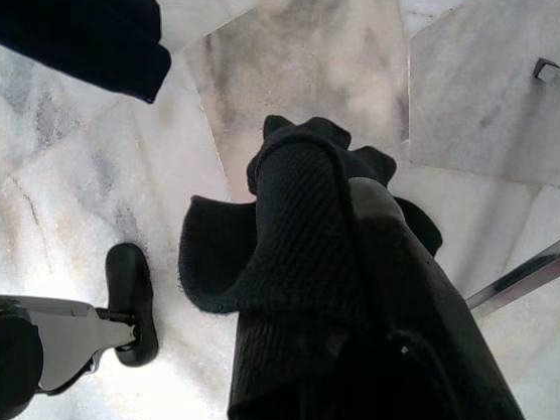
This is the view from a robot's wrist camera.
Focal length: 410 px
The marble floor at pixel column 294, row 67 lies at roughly 63 cm from the camera.
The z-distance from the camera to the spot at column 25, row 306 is 37 cm.
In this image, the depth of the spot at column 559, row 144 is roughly 60 cm.
